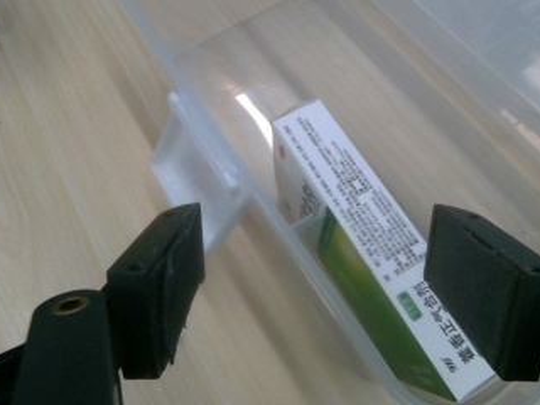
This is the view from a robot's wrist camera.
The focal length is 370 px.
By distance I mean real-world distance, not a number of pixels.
Prompt: how far pixel (189, 154) from pixel (267, 299)
Response: 10.7 centimetres

Prompt: Tell me if pixel (189, 154) is farther away than pixel (353, 225).
Response: Yes

Prompt: depth check: pixel (166, 282) beyond pixel (267, 299)?
Response: No

Prompt: How far does pixel (196, 313) lie from the point of view of this shot?
Response: 24.0 centimetres

